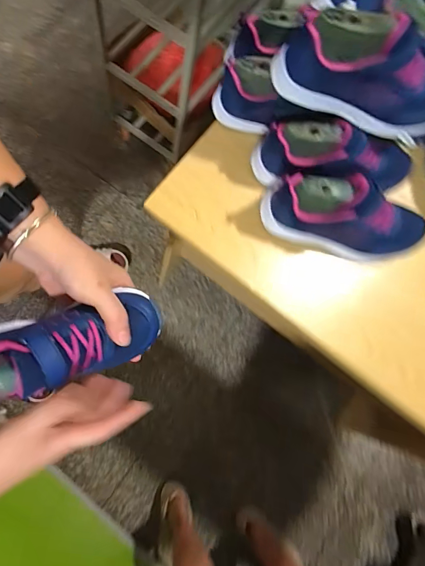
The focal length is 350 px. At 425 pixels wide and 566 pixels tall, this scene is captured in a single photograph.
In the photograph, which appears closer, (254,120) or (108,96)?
(254,120)

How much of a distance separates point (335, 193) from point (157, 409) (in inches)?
38.00

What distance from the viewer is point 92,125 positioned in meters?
1.237

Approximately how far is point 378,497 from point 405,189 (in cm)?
109.8

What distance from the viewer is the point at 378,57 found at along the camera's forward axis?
378 mm

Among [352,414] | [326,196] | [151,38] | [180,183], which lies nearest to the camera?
[326,196]

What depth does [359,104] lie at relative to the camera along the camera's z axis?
43.4 centimetres

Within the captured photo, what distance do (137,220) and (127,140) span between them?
301 millimetres

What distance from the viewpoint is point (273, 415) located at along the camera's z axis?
120.3 centimetres

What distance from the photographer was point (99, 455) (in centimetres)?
112.4

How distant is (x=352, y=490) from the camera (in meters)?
1.269

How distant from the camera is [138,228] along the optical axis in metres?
1.259

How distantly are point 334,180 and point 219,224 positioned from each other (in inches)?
5.94

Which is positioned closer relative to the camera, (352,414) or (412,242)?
(412,242)

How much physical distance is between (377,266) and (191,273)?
780 millimetres

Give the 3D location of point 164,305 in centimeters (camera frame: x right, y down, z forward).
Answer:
(-18.2, 7.1, 123.5)

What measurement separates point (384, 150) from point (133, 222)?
91.4 cm

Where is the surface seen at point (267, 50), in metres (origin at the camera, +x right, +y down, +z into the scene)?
(0.070, -0.321, 0.481)

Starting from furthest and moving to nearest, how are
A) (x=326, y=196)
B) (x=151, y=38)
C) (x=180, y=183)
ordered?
(x=151, y=38), (x=180, y=183), (x=326, y=196)

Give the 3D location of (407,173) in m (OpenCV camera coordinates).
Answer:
(0.263, -0.157, 0.536)

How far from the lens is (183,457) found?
1.144 metres

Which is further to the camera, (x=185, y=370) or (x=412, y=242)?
(x=185, y=370)

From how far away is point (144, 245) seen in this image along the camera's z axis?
49.39 inches
